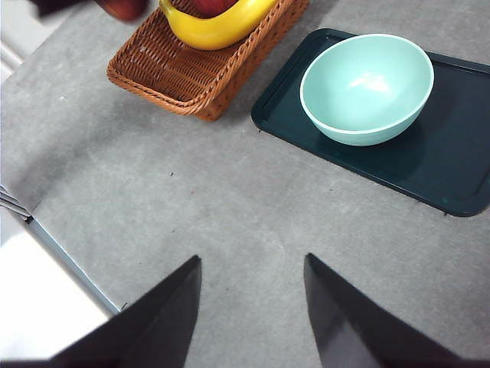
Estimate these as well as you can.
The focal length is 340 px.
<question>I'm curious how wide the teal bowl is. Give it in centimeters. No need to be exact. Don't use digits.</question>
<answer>Twelve centimetres.</answer>
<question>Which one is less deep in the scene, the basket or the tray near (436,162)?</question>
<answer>The tray.</answer>
